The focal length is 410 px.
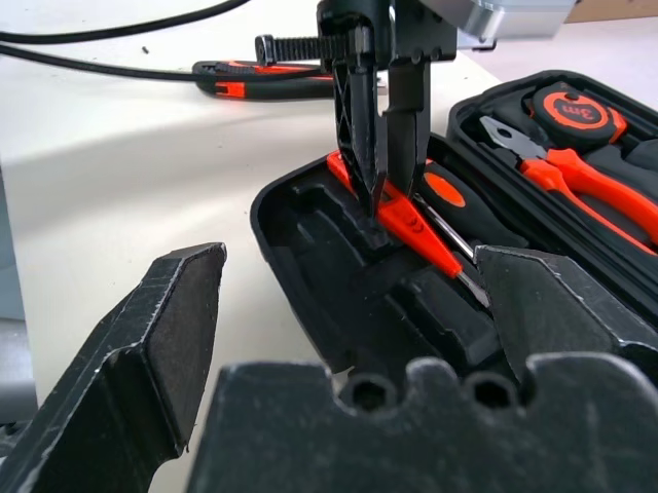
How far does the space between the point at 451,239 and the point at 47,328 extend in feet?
0.706

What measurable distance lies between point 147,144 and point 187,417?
10.39 inches

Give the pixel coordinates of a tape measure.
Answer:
[564,102]

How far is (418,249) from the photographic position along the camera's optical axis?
21.2 cm

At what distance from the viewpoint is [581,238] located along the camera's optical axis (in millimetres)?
214

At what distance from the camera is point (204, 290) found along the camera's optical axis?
87mm

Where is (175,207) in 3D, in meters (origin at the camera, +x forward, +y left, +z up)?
(0.255, 0.094, 0.023)

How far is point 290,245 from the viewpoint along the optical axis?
0.733ft

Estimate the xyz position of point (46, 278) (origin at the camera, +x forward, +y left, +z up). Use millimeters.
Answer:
(221, 153, -19)

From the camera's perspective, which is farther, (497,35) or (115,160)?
(115,160)

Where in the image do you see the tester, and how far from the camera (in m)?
[412,225], 0.213 m

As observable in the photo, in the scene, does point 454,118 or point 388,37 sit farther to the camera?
point 454,118

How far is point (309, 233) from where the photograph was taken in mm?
231

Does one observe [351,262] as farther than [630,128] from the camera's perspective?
No

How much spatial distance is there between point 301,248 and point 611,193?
0.609ft

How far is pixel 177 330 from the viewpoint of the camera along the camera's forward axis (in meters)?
0.069

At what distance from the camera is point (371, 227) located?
22.2 cm

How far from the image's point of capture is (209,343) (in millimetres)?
87
